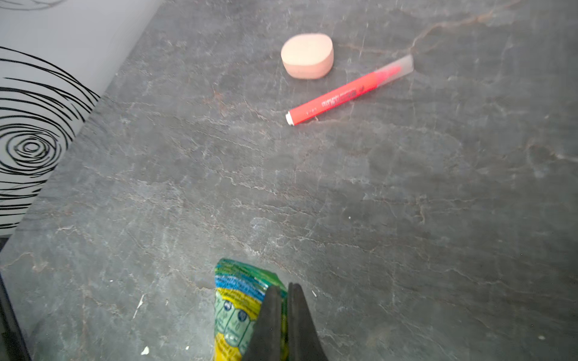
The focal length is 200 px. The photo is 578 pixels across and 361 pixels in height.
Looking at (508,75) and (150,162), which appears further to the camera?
(150,162)

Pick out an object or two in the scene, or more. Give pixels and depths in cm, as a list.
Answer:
- pink oval bar (306, 56): 22.2 cm
- red marker pen (347, 93): 21.1 cm

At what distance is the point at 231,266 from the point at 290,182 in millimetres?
124

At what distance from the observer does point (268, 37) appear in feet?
0.930

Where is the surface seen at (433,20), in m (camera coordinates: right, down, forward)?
(0.159, -0.157, 0.213)

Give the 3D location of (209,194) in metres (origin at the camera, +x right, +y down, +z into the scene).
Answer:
(-0.090, 0.017, 0.247)

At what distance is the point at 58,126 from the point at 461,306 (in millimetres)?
664

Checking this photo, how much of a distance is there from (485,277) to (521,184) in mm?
74

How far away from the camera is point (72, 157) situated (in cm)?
36.4

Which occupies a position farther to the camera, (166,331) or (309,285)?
(166,331)

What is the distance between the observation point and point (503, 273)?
0.146 m

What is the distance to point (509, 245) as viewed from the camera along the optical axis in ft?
0.489

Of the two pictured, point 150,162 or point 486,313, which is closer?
point 486,313

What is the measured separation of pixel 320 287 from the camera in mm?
182

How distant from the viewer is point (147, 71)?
1.175 feet

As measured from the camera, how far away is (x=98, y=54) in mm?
409

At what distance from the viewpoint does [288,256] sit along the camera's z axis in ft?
0.650
